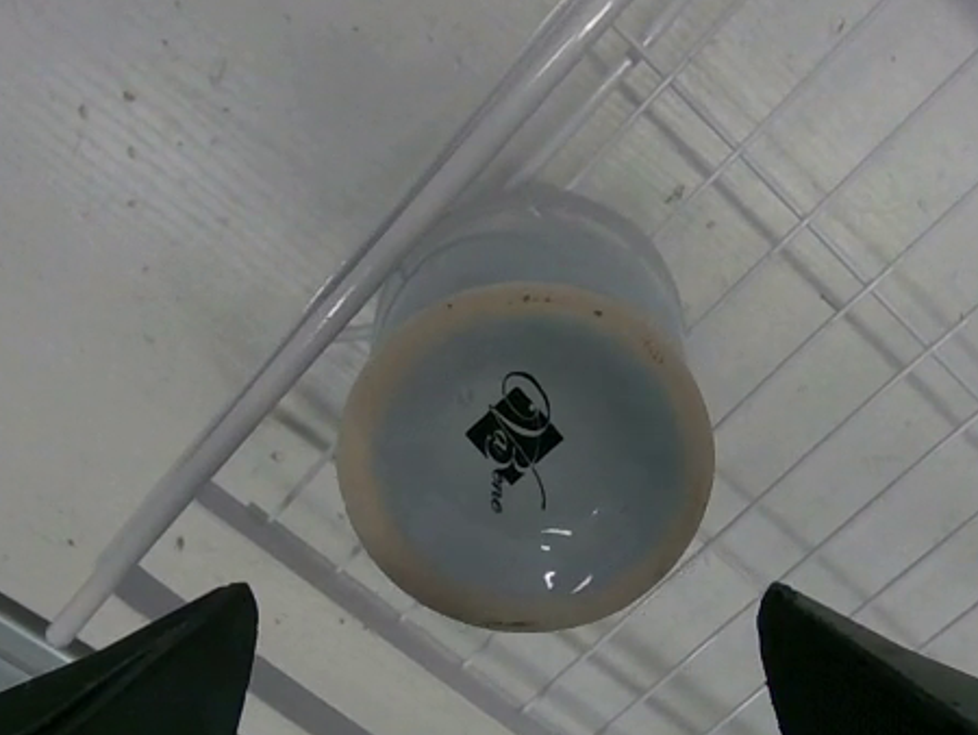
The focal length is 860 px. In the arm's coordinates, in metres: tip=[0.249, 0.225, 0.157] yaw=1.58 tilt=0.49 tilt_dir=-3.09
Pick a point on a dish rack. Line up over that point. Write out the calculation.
Dish rack: at (892, 146)
Going straight down, the gripper lands at: (500, 529)
Gap right in the picture ≈ 0.117 m
Gap up in the picture ≈ 0.062 m
Picture right, in the arm's axes = (cos(yaw), sin(yaw)) = (cos(1.58), sin(1.58)) = (-0.009, 1.000)
Picture up, in the arm's axes = (-sin(yaw), cos(yaw)) = (-1.000, -0.009)
Move = gap right × picture right + gap up × picture up = 0.117 × (-0.009, 1.000) + 0.062 × (-1.000, -0.009) = (-0.063, 0.116) m
Goal = tip + move = (0.249, 0.225) + (-0.063, 0.116) = (0.186, 0.341) m
Distance to move = √((-0.063)² + 0.116²) = 0.132 m
Lined up before moving (within 0.02 m)? 0.132 ≥ 0.02, so no
